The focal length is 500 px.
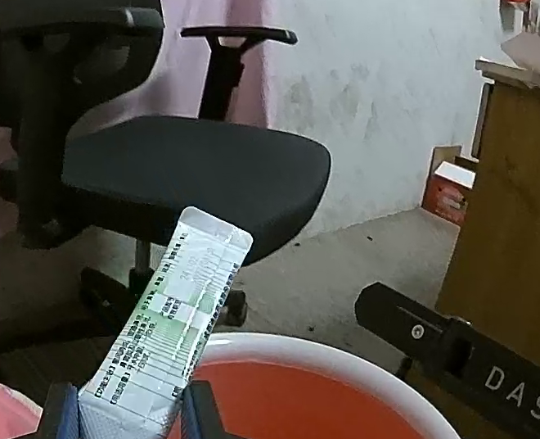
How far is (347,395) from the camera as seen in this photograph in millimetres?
376

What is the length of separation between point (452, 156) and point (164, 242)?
216.5cm

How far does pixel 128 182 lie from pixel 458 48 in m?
2.055

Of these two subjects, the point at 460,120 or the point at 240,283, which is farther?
the point at 460,120

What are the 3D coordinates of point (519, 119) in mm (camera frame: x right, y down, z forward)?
(421, -168, 747)

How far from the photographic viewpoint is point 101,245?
1.171 metres

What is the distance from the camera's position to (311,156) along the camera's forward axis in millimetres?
857

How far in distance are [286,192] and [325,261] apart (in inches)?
38.80

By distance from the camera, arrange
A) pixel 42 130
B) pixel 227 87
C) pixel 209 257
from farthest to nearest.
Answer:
1. pixel 227 87
2. pixel 42 130
3. pixel 209 257

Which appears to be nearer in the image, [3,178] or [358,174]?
[3,178]

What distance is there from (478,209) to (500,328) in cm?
20.3

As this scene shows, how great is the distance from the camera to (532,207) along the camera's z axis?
0.745 metres

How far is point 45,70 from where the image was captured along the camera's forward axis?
1.594 feet

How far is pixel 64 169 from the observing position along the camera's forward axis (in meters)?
0.599

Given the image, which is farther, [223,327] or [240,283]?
[240,283]

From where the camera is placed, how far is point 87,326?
3.330 feet

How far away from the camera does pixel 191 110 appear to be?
112.4cm

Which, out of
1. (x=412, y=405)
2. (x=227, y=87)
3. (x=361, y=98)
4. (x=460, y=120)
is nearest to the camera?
(x=412, y=405)

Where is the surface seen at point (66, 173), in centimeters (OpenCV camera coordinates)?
(-25.0, -6.1, 58.9)

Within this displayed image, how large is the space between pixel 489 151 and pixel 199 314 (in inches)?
31.71

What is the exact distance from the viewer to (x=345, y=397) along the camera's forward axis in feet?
1.234

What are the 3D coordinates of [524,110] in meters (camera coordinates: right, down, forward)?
(0.428, -0.180, 0.736)

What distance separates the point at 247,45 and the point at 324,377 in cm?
72.4
